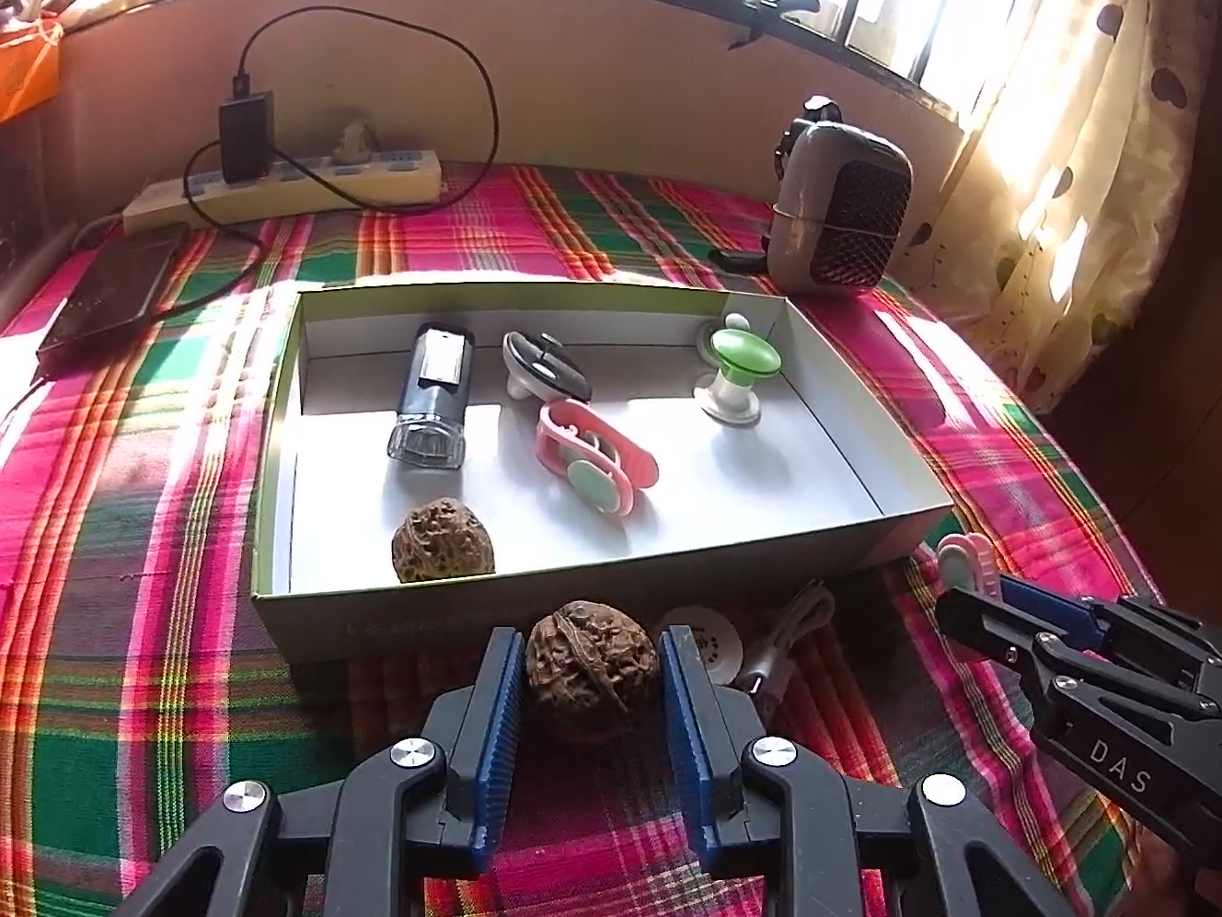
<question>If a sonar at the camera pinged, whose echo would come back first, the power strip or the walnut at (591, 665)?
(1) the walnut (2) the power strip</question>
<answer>1</answer>
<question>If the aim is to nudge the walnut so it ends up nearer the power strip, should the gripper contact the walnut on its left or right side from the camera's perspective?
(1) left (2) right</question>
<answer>2</answer>
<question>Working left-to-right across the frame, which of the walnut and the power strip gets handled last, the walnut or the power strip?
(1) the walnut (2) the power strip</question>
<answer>1</answer>
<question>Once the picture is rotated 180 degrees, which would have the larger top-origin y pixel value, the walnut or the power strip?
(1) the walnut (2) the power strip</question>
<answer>2</answer>
